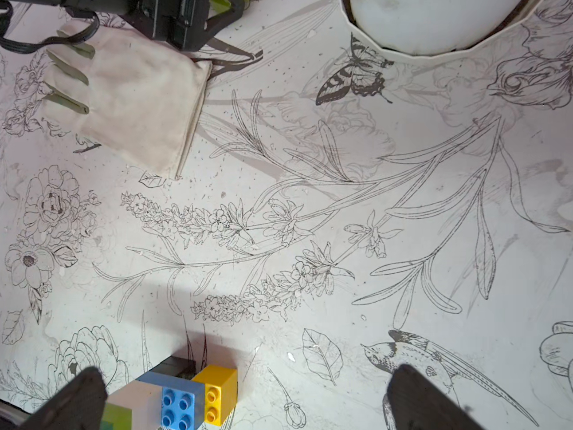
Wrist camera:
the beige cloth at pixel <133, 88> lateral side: Left.
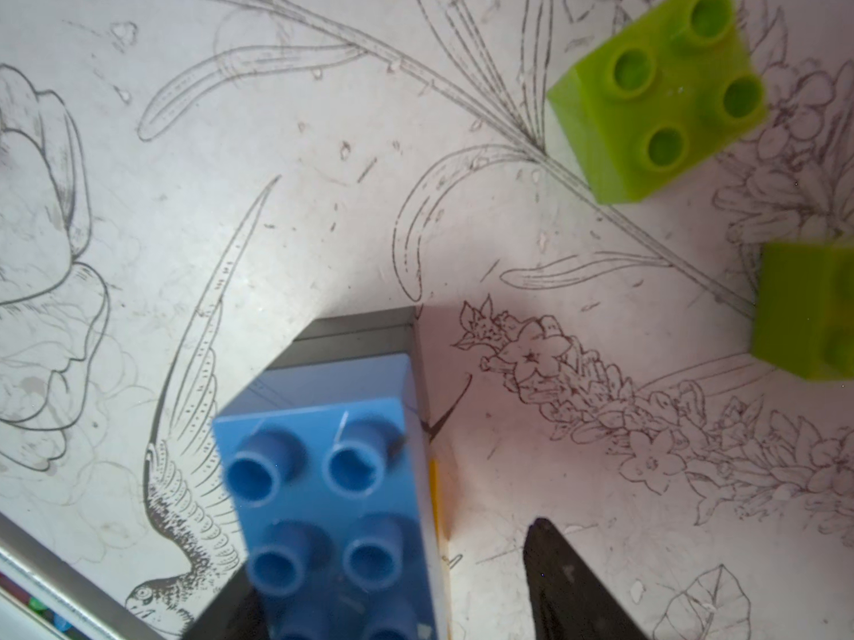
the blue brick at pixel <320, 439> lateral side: Left.
